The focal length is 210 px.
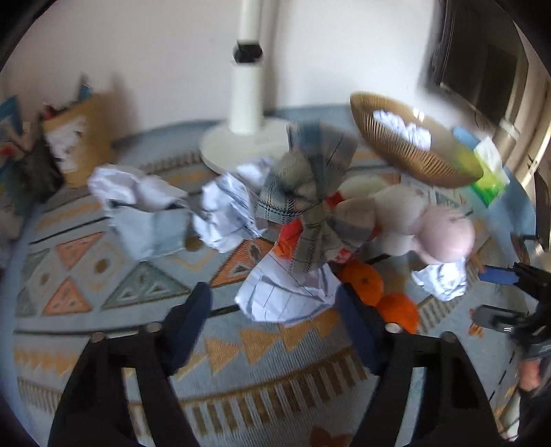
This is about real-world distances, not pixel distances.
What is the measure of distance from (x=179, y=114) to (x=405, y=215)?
1.117 feet

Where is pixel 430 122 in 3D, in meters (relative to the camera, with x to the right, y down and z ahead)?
(0.343, -0.234, 0.322)

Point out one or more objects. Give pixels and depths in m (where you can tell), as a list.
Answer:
- brown pen holder [76,138]
- crumpled lined paper ball [286,296]: 0.128 m

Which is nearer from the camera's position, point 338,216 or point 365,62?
point 338,216

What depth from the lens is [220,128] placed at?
0.28m

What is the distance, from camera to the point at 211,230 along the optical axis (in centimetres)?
15.1

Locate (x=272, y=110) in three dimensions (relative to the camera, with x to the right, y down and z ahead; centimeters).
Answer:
(-0.1, -21.2, 33.3)

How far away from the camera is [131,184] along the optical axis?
14.7cm

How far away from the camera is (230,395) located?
4.13 inches

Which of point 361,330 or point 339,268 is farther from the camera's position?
point 339,268

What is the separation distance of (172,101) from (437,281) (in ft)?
1.33

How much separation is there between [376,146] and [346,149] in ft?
0.69

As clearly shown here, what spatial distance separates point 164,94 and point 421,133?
458mm

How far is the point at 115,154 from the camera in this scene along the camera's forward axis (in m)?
0.25

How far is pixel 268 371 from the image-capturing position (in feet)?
0.39

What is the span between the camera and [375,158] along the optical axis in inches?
11.62

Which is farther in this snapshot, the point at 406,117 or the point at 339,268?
the point at 406,117

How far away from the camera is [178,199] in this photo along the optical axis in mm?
145
